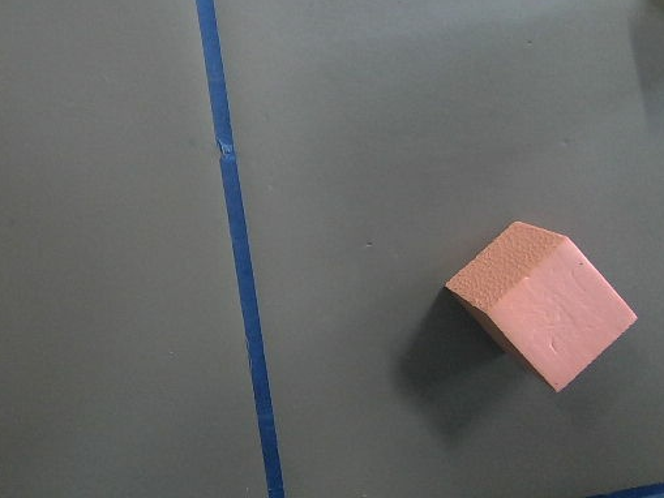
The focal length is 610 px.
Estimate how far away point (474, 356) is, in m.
0.376
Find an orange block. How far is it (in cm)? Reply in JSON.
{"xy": [543, 304], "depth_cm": 31.5}
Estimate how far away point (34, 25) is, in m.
0.338
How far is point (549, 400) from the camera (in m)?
0.382
